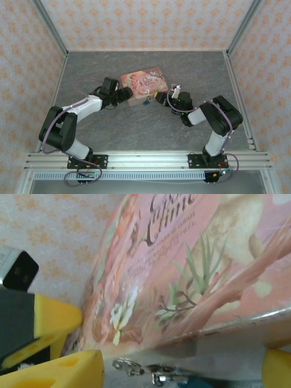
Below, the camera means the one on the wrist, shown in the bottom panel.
What's the left-right and up-down distance between where the gripper is pointing and the padlock at (196, 387) (inches)?

0.3 to the right, then 2.8 down

How much further along its pointing direction must the tool tip go to reach the level of the padlock at (196, 387) (inches)? Digits only.

1.7

